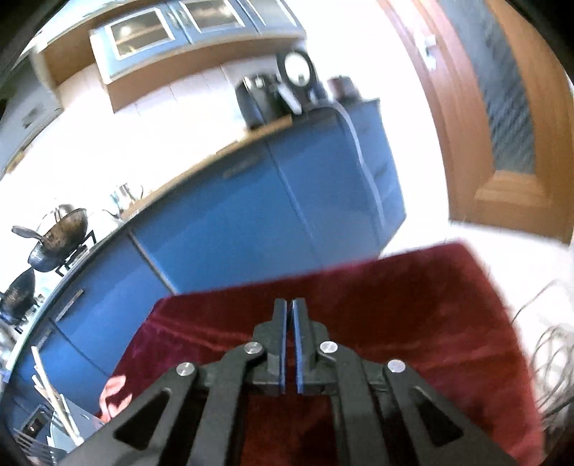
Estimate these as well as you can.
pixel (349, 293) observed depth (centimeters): 23.4
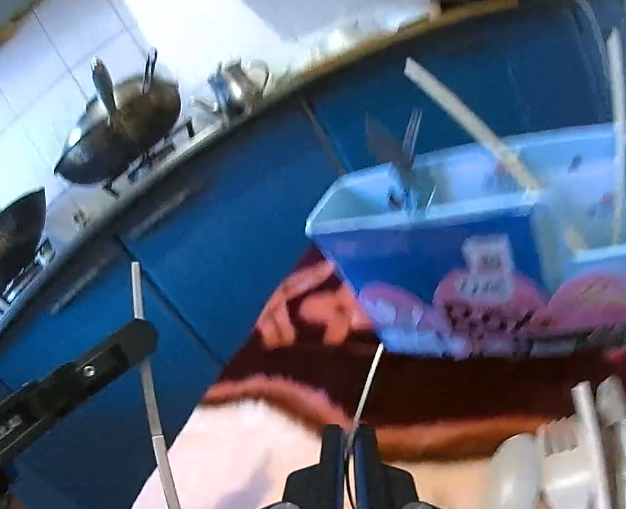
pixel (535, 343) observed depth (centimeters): 19.7
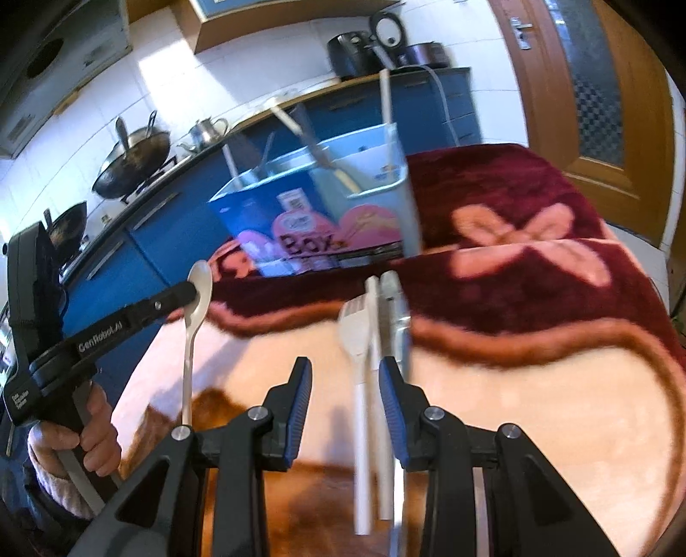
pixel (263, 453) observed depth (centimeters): 6.2
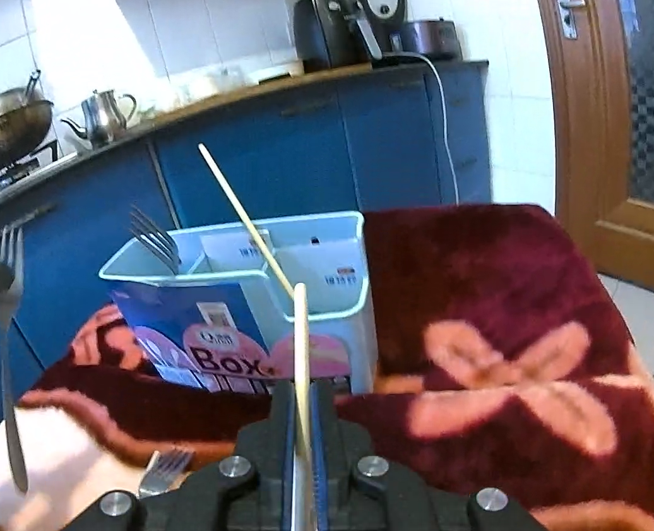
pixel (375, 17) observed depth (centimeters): 125.4
